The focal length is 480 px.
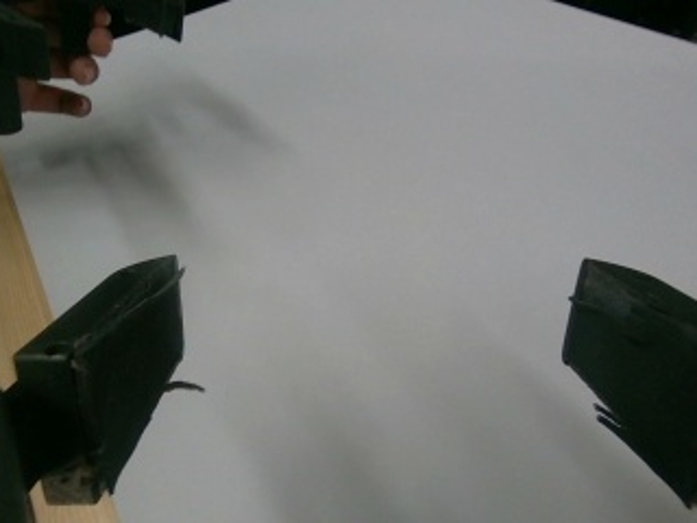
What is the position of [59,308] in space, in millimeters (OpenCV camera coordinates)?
(-158, 26, 251)

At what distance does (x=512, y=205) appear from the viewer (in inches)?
11.06

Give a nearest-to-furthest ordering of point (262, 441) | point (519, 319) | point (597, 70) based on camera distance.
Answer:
1. point (262, 441)
2. point (519, 319)
3. point (597, 70)

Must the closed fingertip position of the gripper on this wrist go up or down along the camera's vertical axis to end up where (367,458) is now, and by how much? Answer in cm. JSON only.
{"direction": "down", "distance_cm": 7.3}

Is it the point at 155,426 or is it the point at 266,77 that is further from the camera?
the point at 266,77

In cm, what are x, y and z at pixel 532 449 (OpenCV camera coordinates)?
(7.2, 7.4, 18.9)

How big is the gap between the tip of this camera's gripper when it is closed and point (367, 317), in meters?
0.124

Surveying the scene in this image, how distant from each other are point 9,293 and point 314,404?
0.710 ft

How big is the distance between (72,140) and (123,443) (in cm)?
36.6

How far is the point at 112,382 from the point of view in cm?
6.7

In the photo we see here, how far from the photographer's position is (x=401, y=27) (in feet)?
1.483

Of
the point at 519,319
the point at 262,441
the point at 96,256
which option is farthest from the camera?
the point at 96,256

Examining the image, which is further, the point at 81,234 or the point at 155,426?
the point at 81,234

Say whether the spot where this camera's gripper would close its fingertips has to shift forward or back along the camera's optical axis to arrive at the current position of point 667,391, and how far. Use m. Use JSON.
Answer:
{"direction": "back", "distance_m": 0.040}

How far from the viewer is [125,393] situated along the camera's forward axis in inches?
2.75

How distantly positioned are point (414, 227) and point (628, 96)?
0.669ft

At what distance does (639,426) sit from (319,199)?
0.775 ft

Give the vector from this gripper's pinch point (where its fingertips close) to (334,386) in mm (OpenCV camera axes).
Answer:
(-10, 49, 98)

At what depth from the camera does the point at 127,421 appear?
2.78 inches

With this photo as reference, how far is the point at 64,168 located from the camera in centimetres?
33.7

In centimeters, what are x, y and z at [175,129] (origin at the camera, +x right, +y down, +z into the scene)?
(-13.5, -10.3, 36.2)

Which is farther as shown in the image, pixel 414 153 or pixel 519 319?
pixel 414 153

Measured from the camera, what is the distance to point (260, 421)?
202mm

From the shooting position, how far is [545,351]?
0.216m

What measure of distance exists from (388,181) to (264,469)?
18.6cm

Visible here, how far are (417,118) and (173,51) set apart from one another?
268 millimetres

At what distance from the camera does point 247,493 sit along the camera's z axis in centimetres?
18.3
